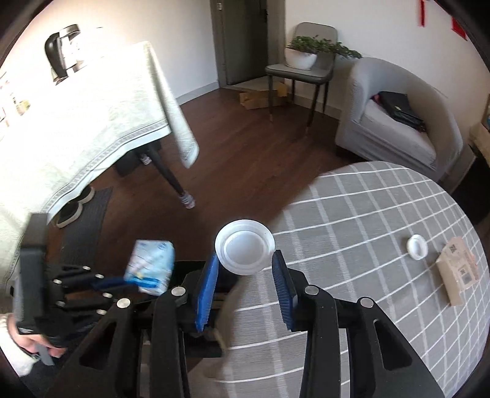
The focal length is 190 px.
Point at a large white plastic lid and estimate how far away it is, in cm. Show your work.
Position in the image: (244, 250)
Endpoints: (232, 221), (258, 272)
Size in the image = √((258 - 232)² + (272 - 221)²) = 57 px
Real size ≈ 4.0 cm
Depth = focal length × real size / size in the image = 190 × 4.0 / 57 = 13.3 cm
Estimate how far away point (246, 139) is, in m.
1.187
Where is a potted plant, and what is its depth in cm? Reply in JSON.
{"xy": [303, 61], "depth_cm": 92.2}
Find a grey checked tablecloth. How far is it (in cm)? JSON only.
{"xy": [367, 214], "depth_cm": 19.0}
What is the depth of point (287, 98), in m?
1.471
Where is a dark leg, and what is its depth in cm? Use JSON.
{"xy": [171, 184], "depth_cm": 73.2}
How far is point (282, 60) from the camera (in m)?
1.263
